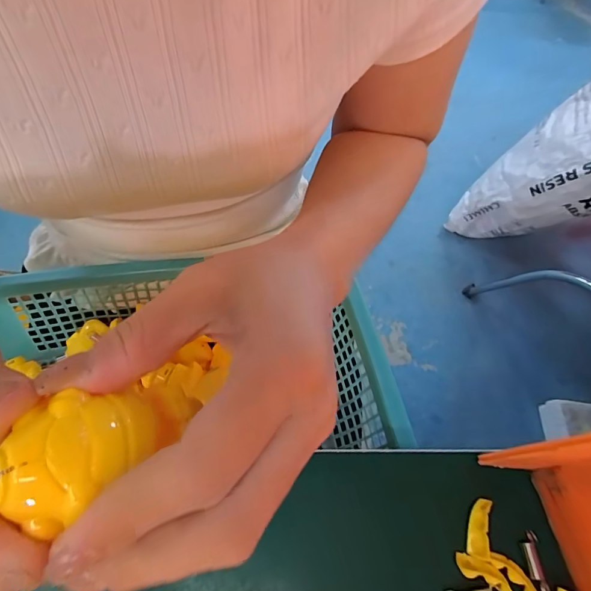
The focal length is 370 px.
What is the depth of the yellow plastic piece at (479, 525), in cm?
20.7
